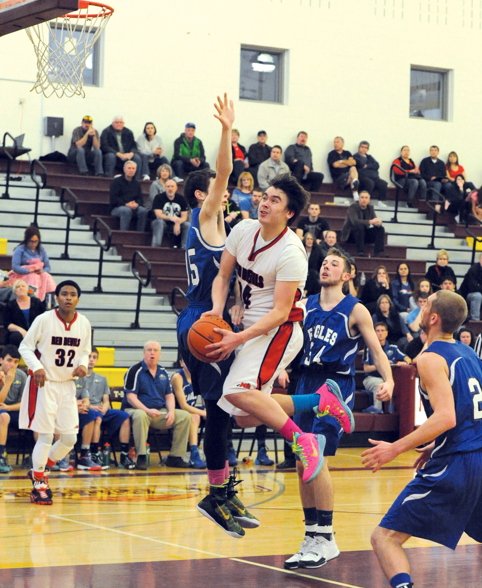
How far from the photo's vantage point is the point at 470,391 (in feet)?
13.5

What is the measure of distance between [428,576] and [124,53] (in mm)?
12642

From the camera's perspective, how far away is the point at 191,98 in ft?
53.1

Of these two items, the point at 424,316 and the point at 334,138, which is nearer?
the point at 424,316

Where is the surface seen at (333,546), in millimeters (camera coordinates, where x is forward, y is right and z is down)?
(5320, 572, 1565)

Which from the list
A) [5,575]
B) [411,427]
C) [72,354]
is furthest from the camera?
[411,427]

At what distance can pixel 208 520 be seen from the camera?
6801 mm

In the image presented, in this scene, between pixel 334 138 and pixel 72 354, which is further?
pixel 334 138

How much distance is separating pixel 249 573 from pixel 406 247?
11802mm

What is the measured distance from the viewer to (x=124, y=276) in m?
12.9

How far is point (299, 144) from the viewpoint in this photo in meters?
16.5

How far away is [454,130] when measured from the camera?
18.7m

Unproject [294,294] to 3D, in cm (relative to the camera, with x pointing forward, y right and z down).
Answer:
(487, 30, 0)

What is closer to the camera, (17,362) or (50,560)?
(50,560)

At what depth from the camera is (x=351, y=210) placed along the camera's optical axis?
47.8 feet

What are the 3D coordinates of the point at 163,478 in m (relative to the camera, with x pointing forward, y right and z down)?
(8.77, -0.79, 1.89)

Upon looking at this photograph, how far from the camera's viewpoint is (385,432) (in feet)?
37.1

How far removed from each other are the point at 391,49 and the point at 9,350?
12089 millimetres

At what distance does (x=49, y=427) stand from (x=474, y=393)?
444 cm

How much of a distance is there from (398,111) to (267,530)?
13435 mm

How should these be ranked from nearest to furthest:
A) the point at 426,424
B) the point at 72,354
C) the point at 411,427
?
1. the point at 426,424
2. the point at 72,354
3. the point at 411,427

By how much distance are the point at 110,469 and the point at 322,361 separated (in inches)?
173

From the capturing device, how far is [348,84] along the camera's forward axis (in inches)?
695
